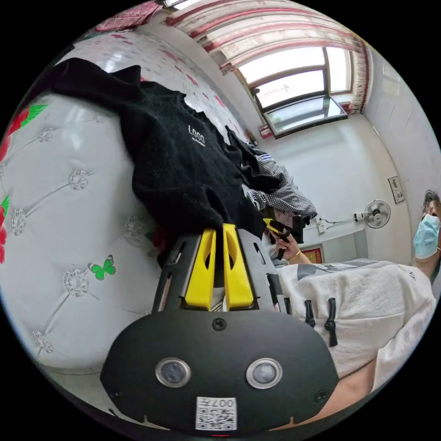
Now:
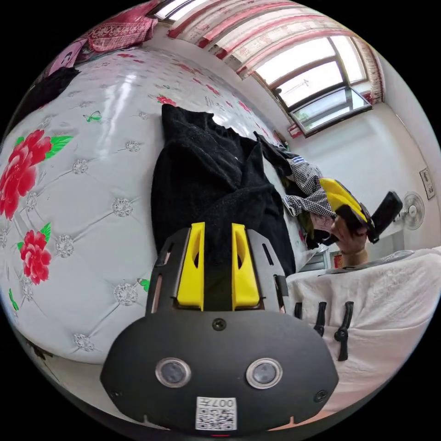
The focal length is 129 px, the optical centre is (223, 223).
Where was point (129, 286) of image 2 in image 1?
[79, 272]
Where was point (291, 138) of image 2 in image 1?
[261, 137]
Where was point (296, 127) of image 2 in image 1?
[267, 127]
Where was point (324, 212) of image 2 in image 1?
[287, 208]
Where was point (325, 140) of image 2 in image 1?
[294, 143]
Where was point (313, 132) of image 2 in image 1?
[283, 134]
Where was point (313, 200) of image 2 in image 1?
[277, 196]
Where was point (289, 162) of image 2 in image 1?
[257, 158]
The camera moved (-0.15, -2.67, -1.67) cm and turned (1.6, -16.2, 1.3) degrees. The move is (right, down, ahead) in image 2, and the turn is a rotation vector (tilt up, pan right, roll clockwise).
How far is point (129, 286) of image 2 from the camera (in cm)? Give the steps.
Match in image 1: (79, 272)
Lens distortion: too large to triangulate
Estimated depth ≈ 14.6 cm
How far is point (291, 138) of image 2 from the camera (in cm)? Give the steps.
Match in image 1: (261, 137)
Lens distortion: too large to triangulate
Estimated depth ≈ 189.1 cm
